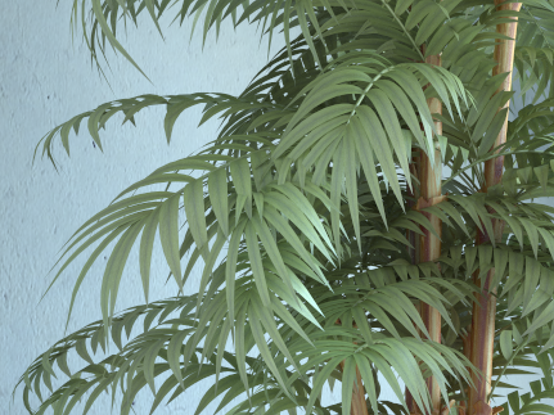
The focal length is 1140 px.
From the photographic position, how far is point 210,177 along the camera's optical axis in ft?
3.50

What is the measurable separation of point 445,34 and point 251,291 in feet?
1.36

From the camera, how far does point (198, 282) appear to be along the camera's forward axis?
2.36m

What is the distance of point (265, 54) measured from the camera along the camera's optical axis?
2.45m

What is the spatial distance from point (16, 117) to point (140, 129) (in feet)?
0.82

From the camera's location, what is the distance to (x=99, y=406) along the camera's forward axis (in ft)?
7.41

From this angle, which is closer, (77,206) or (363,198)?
(363,198)

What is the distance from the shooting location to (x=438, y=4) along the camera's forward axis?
1.17m

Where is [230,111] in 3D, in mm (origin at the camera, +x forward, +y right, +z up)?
(1205, -49, 102)

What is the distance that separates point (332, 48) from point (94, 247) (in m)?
0.94

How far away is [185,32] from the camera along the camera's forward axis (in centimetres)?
236

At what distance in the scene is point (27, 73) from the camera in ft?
7.25

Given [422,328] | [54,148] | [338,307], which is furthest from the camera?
[54,148]

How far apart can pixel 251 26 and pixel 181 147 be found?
0.31 m

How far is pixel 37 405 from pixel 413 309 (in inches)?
49.5

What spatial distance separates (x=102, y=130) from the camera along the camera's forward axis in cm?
228

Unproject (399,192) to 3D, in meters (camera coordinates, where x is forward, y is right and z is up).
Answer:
(1.06, 0.11, 0.01)

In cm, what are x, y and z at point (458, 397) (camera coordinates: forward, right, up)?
(134, 21, -22)

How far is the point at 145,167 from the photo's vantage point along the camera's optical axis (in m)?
2.32

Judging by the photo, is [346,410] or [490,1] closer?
[346,410]

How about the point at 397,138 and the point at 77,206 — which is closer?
the point at 397,138

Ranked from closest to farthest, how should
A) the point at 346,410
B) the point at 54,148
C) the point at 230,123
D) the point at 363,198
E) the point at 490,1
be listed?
the point at 346,410
the point at 363,198
the point at 490,1
the point at 230,123
the point at 54,148

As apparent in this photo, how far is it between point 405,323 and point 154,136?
51.3 inches
